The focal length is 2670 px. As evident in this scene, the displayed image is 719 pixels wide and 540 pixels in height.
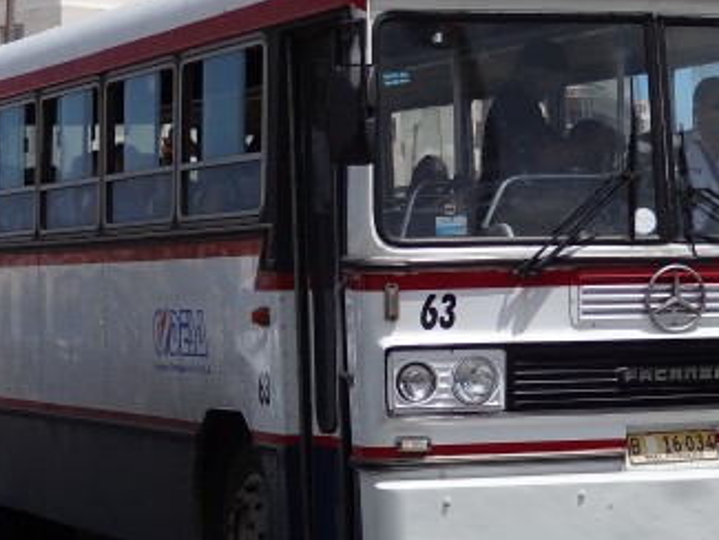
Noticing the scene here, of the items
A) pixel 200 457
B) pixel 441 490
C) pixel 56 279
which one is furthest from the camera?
pixel 56 279

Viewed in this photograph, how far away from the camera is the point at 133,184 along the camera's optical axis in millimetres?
13309

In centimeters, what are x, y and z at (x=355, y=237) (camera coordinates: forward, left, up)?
(1030, 2, 12)

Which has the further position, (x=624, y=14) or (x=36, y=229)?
(x=36, y=229)

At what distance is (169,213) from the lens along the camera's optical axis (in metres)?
12.8

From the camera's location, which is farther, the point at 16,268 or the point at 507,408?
the point at 16,268

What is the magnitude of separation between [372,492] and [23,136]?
5794mm

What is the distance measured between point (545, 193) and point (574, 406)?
848mm

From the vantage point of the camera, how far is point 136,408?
1322cm

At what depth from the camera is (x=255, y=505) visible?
11.7m

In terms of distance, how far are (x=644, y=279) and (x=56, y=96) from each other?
5.16m

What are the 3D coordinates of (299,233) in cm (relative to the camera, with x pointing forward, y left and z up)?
(1116, 25, 15)

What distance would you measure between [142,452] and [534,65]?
11.6 ft

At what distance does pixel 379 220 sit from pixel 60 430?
4780 mm

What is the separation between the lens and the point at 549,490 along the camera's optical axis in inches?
399

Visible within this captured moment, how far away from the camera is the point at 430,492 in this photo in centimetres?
1002

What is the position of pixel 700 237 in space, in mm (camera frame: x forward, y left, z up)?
(10527, -1347, 127)

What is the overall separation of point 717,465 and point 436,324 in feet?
4.24

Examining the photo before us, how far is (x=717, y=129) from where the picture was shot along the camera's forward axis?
10.7 meters

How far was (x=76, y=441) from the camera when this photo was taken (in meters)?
14.3

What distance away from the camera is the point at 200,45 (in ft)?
40.5

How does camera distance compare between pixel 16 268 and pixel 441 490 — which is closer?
pixel 441 490

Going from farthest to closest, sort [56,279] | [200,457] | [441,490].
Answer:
[56,279] → [200,457] → [441,490]
